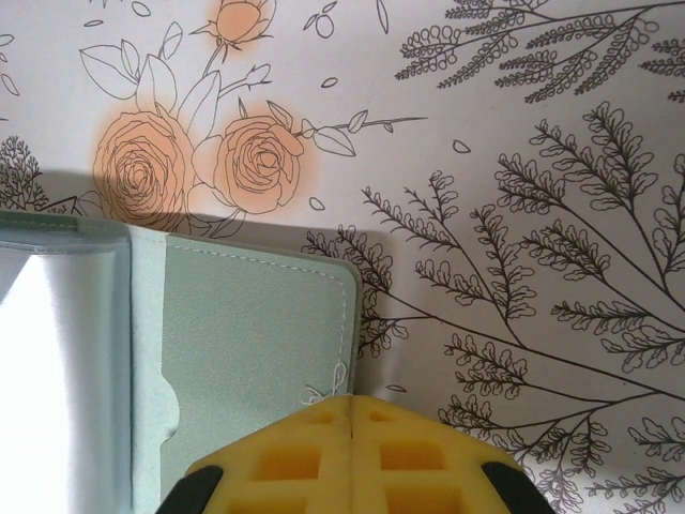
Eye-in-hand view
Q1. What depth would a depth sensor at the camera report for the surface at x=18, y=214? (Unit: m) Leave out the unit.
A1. 0.140

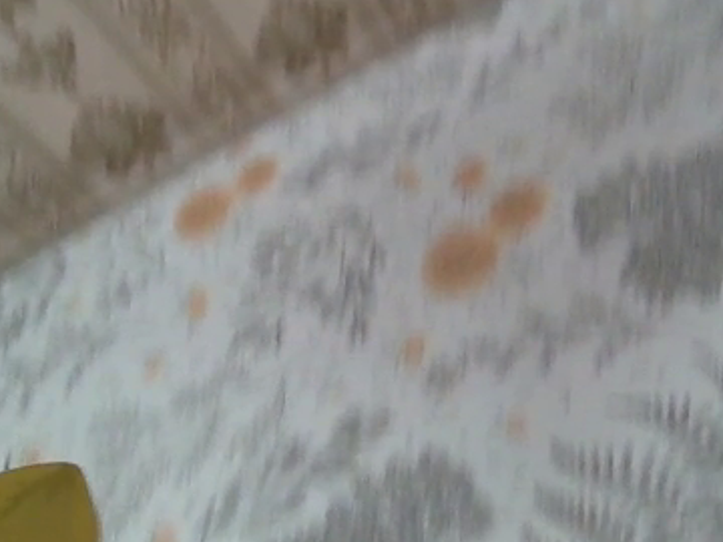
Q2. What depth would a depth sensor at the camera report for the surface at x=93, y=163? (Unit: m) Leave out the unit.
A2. 0.547

